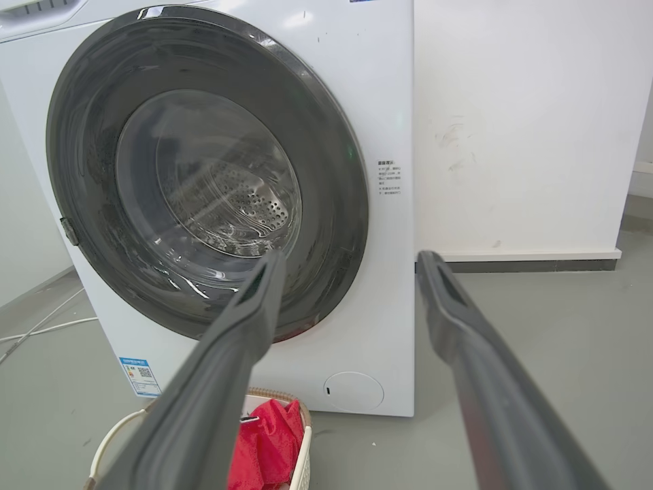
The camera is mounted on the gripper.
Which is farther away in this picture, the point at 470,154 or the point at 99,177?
the point at 470,154
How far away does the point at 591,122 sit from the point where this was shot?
86.0 centimeters
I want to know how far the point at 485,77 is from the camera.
87.0 centimeters
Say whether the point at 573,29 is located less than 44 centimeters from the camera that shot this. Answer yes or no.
no
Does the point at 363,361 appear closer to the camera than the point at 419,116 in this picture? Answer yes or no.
yes
